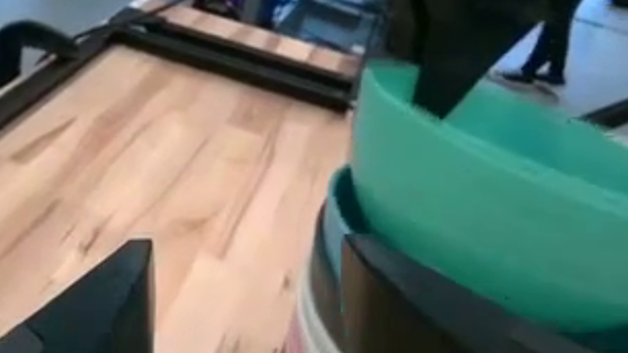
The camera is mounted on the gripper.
(1) is the spot at column 115, row 111 closer than 200 cm to the camera
Solution: yes
(2) If I'm looking through this camera, how far away is the spot at column 234, row 1?
Solution: 279.6 cm
(3) Is the spot at column 501, row 317 at less than 20 cm from the camera?
Solution: yes
(4) Which is the more distant of the spot at column 399, row 347 and the spot at column 167, row 44?
Solution: the spot at column 167, row 44
(5) From the camera's point of view, is the spot at column 198, row 115 more than 200 cm away?
Solution: no
(6) how far away is the spot at column 501, row 317 from the spot at column 198, row 115
Solution: 66.5 cm
(7) From where this photo was taken, how far away is the spot at column 37, row 46?
Solution: 70.2 cm
(8) Checking: how far is the spot at column 37, row 46 from the spot at column 167, row 44?
Solution: 17.5 cm
